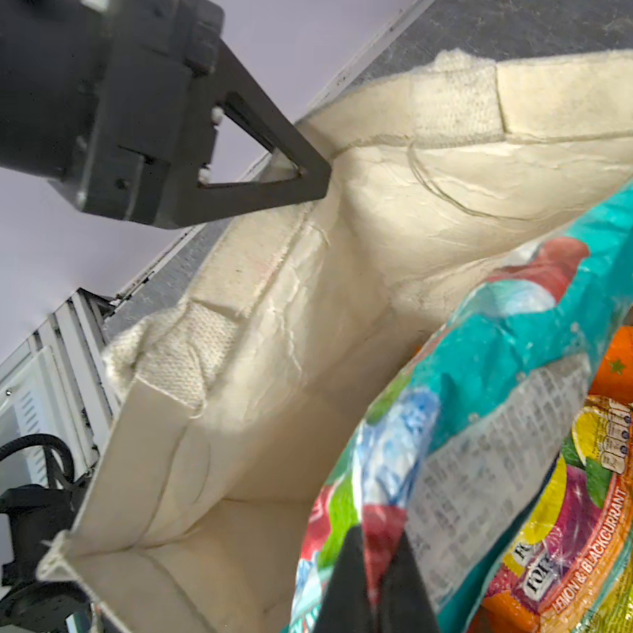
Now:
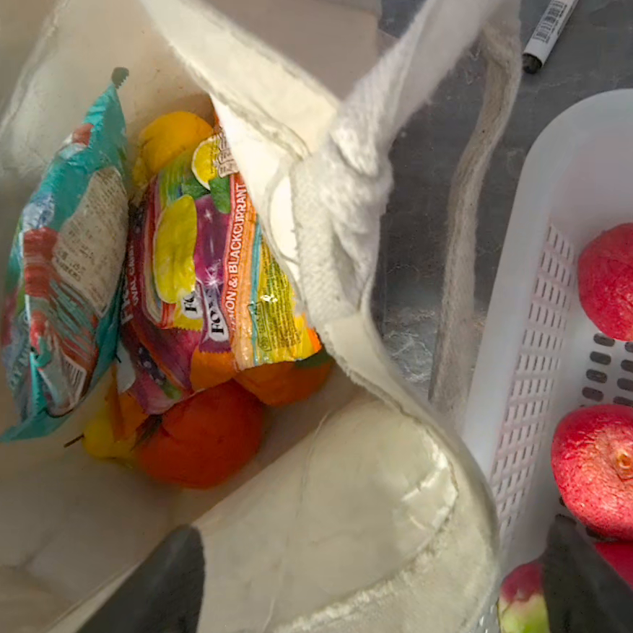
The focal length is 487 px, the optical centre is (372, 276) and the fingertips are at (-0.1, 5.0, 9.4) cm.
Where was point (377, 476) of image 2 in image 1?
out of view
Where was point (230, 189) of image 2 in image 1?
[609, 486]
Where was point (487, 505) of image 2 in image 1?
out of view
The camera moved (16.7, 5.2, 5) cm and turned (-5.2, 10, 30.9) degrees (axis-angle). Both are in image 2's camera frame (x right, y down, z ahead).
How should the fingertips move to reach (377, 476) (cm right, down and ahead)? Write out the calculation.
Same point in image 1: out of view, so can't triangulate
Depth ≈ 15.2 cm
Right of the camera ≈ 0.1 cm
Down from the camera ≈ 5.9 cm
Offset = (right, down, depth) - fingertips = (0.1, 5.9, 15.2) - (-0.1, 5.0, 9.4) = (0.2, 0.9, 5.8) cm
Is that point where the fingertips would close? no
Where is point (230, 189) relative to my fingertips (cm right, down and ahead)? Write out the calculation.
Same point in image 1: (609, 486)
Lens distortion: small
Without the rotation = (609, 486) rotated by (5.2, -10, -30.9) degrees = (565, 310)
Disparity in x = 565 - 230 = 335 px
Pixels from centre = 565 - 372 = 193 px
Depth = (focal length · move right - pixels from centre · move ahead) / disparity = (487 · 16.7 - 193 · 5) / 335 = (8132.9 - 965) / 335 = 7167.9 / 335 = 21.4 cm
Right of the camera ≈ -6.3 cm
Down from the camera ≈ -3.6 cm
Offset = (right, down, depth) - fingertips = (-6.3, -3.6, 21.4) - (-0.1, 5.0, 9.4) = (-6.2, -8.6, 12.0) cm
Is that point where the fingertips would close? no
